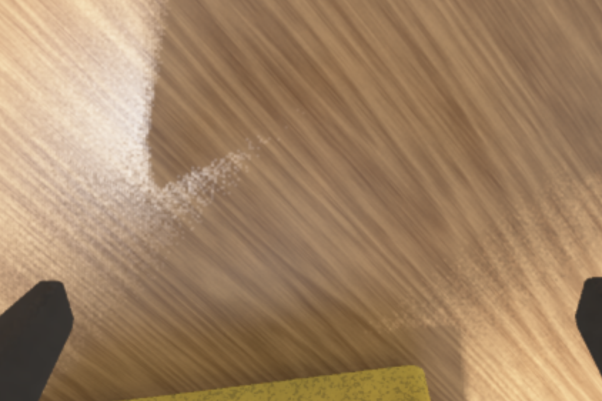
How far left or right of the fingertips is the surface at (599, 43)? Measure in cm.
Right by 5.3 centimeters
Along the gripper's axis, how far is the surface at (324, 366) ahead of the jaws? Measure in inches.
Approximately 1.0 inches
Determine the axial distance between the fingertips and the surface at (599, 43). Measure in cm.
Approximately 3.2 centimeters
